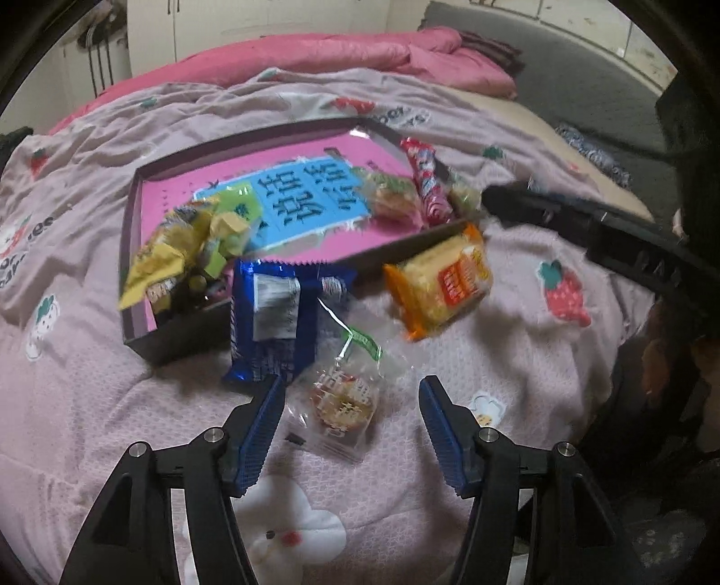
Input: Do you think the point at x=453, y=117 or the blue packet near x=275, y=315 is closer to the camera? Reply in plain English.
Output: The blue packet near x=275, y=315, it seems.
Input: Order the dark tray near x=189, y=329 and the orange cracker pack near x=443, y=281 by distance to the camera: which is closest? Reply in plain English.
Output: It looks like the dark tray is nearer.
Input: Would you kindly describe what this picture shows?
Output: A two-jawed gripper is held over a bed where several packaged snacks lie in and around a shallow box.
Input: Determine whether the point at x=440, y=371 is positioned at a distance of less than 7 cm from the camera.
Output: No
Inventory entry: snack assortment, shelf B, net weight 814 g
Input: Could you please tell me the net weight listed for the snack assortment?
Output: The listed net weight is 814 g.
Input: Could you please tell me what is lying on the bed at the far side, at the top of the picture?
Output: A pink quilt or blanket.
Input: the point at x=209, y=177 vs the point at x=587, y=371, which is further away
Reply in plain English.
Output: I'd go with the point at x=209, y=177.
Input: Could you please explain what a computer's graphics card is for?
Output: A graphics card produces the images that a computer shows on its display.
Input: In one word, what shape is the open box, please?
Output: Rectangular
